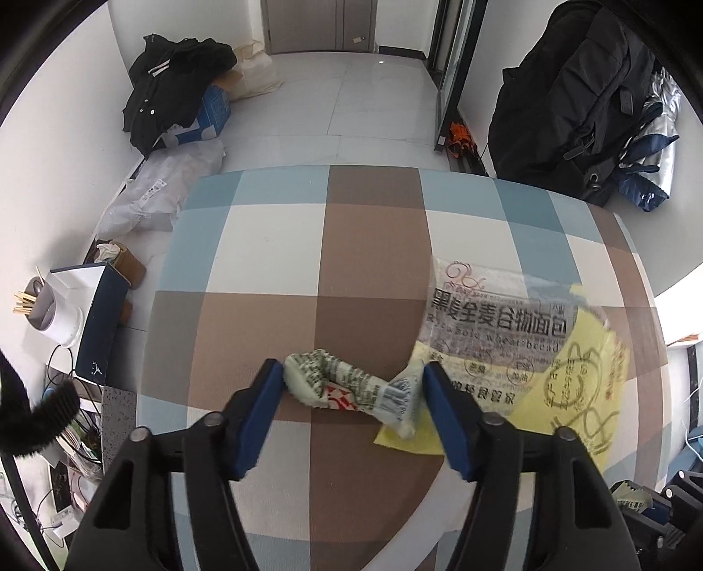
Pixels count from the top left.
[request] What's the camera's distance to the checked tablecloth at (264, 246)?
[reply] about 5.9 inches
